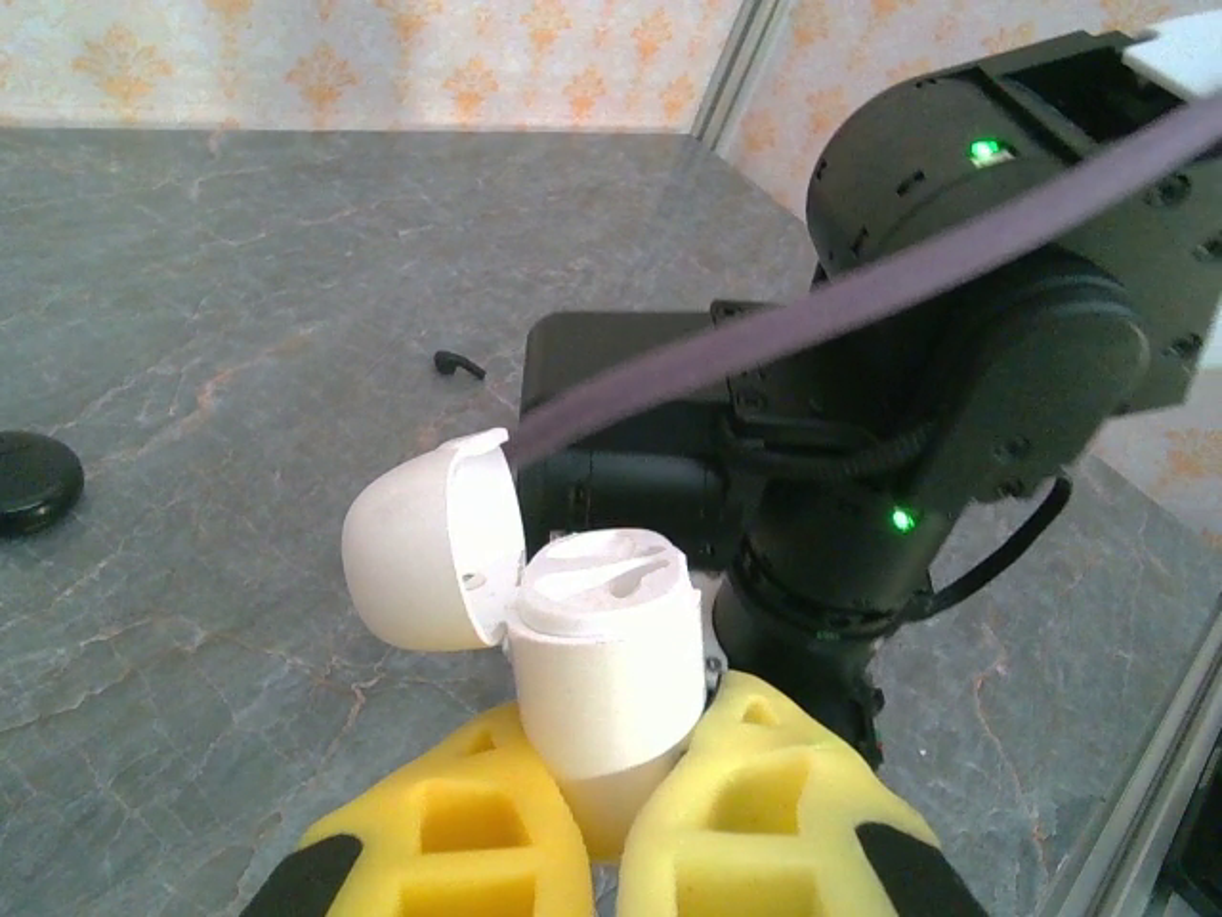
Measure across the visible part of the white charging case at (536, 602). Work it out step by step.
Actual size ~ 4.0 cm
Opposite edges: (401, 464), (680, 748)
Size in pixels = sqrt((680 - 401)**2 + (748 - 464)**2) = 398 px
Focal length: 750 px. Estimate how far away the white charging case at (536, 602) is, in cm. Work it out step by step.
Depth = focal length * actual size / size in pixels = 750 * 4.0 / 398 = 7.5 cm
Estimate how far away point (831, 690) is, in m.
0.247
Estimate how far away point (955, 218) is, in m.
0.142
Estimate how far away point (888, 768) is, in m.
0.365
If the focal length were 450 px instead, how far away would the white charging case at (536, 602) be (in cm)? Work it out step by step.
Depth = focal length * actual size / size in pixels = 450 * 4.0 / 398 = 4.5 cm
